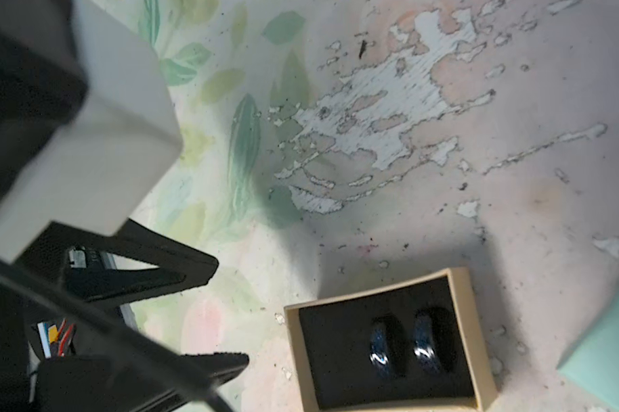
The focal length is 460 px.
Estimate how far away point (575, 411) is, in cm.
16.1
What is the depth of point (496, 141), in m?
0.177
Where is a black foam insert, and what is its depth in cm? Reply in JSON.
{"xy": [338, 323], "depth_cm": 20.1}
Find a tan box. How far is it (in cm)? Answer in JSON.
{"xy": [469, 337], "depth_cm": 16.8}
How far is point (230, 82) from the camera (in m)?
0.263
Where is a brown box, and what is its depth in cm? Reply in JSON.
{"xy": [451, 278], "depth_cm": 17.0}
